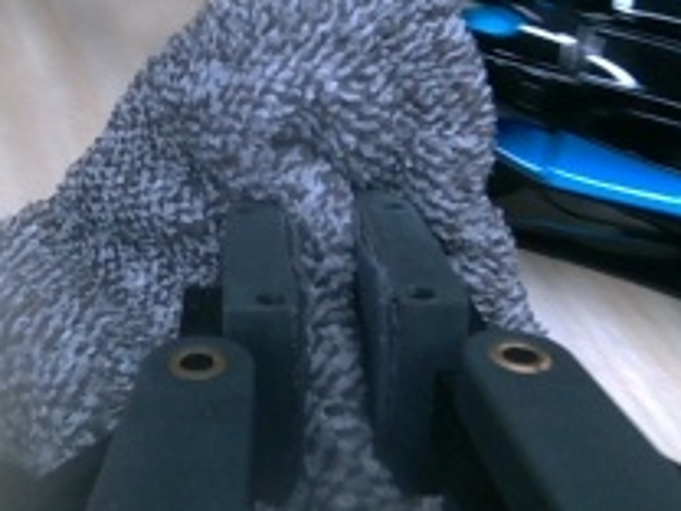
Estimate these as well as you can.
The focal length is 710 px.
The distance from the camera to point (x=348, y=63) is 3.4 inches.
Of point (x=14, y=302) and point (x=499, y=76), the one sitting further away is point (x=499, y=76).
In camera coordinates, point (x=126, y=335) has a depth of 3.2 inches.
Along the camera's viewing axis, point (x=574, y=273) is 5.3 inches out.
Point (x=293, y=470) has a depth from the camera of 3.0 inches.
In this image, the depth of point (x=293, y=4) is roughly 3.4 inches.
